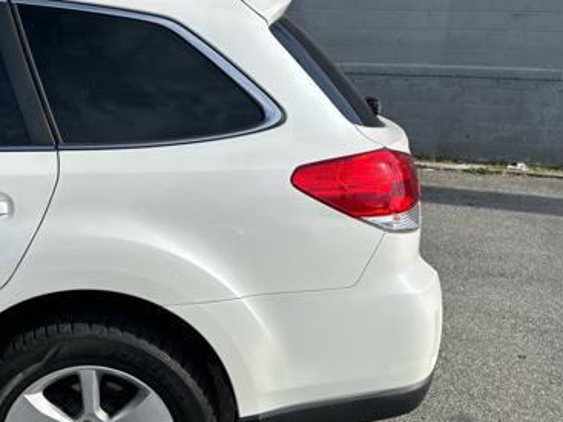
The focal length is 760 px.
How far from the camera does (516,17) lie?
7.99m

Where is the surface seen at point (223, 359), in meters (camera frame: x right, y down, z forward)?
(-0.17, 0.44, 2.25)

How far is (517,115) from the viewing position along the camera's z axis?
27.0 ft

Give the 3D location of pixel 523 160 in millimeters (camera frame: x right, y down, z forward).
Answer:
(2572, -534, 8336)

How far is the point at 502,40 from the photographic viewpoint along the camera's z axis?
8081 mm

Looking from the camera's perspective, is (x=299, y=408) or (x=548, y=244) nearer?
(x=299, y=408)

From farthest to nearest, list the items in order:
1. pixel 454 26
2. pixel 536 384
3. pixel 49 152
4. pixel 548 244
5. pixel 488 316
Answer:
pixel 454 26
pixel 548 244
pixel 488 316
pixel 536 384
pixel 49 152

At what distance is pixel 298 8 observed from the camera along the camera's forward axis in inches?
332

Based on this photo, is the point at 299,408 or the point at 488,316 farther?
the point at 488,316

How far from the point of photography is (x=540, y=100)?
815 centimetres

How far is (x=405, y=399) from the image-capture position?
243cm

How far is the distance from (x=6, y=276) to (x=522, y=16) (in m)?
7.02

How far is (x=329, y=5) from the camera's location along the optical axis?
27.5ft

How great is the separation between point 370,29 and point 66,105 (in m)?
6.53

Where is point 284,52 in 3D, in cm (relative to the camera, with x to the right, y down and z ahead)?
(1, -48, 236)

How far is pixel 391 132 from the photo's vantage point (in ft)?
8.68

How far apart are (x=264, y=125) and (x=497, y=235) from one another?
160 inches

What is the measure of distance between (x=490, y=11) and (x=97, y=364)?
6873 mm

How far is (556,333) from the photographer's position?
4.17m

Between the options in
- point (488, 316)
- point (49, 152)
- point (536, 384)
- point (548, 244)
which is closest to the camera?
point (49, 152)

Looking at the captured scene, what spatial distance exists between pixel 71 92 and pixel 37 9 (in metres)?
0.27

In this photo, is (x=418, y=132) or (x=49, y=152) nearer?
(x=49, y=152)

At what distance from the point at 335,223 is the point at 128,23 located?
86 cm
